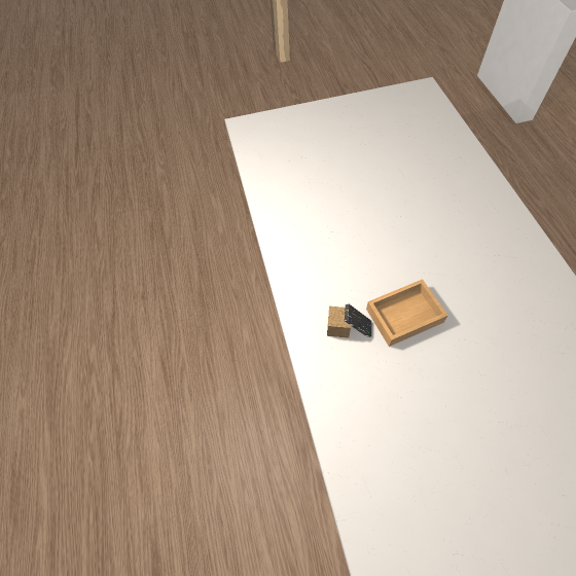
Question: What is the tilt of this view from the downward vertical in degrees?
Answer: 31

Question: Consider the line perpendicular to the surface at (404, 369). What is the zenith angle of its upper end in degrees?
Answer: 0

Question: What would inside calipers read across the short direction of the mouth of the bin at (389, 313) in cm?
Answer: 9

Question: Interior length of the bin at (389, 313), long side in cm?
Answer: 13

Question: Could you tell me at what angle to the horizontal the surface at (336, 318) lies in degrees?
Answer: 0

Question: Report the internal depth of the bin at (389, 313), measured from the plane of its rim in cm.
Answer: 3

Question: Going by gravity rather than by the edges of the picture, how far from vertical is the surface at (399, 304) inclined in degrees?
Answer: 89

